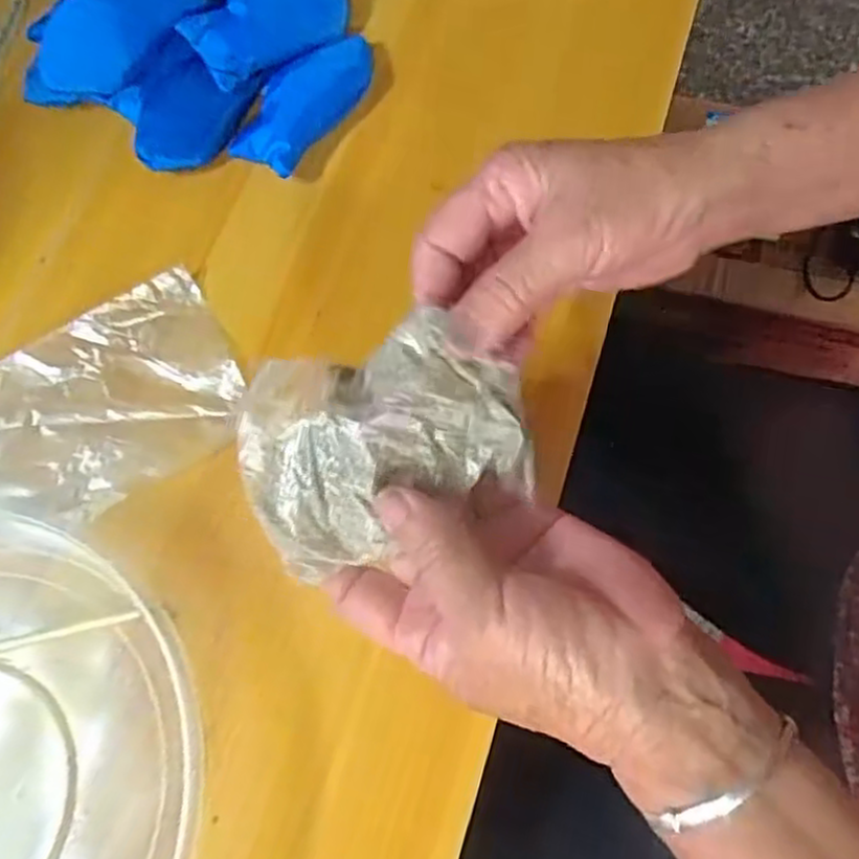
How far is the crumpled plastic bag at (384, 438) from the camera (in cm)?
28.6
